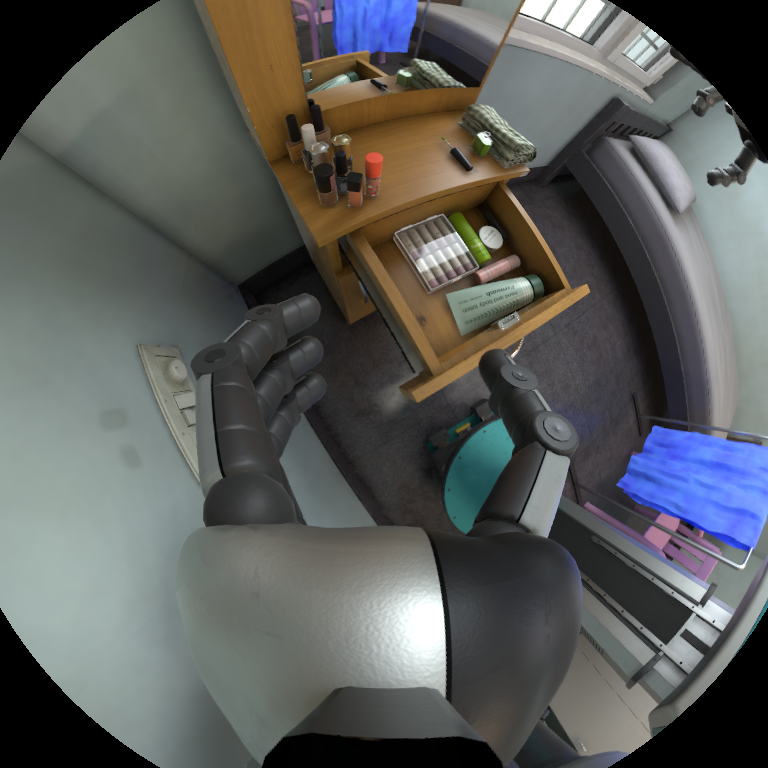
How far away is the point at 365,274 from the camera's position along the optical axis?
0.36 meters

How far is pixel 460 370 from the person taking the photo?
330mm

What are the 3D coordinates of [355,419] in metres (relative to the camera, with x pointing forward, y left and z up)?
(0.957, 0.103, -0.128)

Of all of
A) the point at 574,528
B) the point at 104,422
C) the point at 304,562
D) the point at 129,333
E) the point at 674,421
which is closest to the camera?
the point at 304,562

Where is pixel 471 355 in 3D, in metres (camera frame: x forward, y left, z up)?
(0.337, -0.115, 0.037)

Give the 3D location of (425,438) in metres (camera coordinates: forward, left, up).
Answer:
(0.980, -0.155, -0.204)

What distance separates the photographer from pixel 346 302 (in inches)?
23.81

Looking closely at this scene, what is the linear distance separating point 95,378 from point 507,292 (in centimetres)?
55.6

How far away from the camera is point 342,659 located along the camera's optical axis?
17 millimetres

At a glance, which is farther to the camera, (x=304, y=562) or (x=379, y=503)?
(x=379, y=503)

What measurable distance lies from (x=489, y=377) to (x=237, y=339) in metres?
0.11

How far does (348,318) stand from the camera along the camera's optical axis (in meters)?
0.78

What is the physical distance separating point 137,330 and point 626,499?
224.0 cm

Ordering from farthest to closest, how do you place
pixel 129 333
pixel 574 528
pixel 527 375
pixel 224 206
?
pixel 574 528 → pixel 224 206 → pixel 129 333 → pixel 527 375

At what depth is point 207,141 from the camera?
0.810 ft

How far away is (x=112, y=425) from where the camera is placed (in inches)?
6.13

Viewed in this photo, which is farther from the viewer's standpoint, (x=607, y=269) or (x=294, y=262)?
(x=607, y=269)

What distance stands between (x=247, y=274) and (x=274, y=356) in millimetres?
846

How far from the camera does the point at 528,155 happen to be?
281 millimetres

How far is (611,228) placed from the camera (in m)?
0.77

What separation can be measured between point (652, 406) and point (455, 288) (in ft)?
5.82

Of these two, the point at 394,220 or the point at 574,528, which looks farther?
the point at 574,528

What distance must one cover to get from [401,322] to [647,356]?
1.77 m
